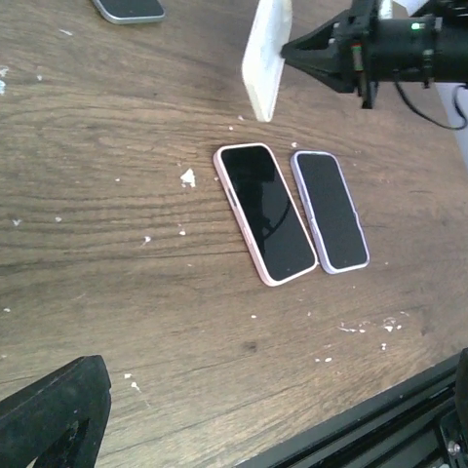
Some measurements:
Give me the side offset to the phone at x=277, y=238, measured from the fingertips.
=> 0.3 centimeters left
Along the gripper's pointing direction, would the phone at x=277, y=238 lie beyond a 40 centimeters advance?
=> nope
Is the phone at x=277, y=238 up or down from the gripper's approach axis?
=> down
